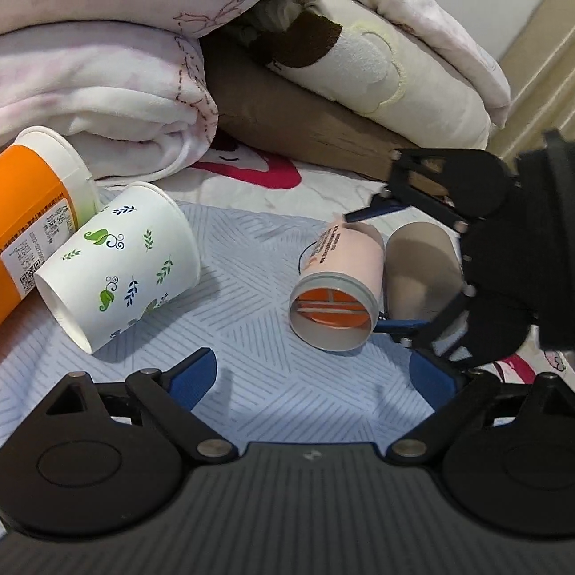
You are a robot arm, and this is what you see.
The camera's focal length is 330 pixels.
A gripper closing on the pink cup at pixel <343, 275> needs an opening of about 0.06 m.
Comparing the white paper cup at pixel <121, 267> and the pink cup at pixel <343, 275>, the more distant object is the pink cup.
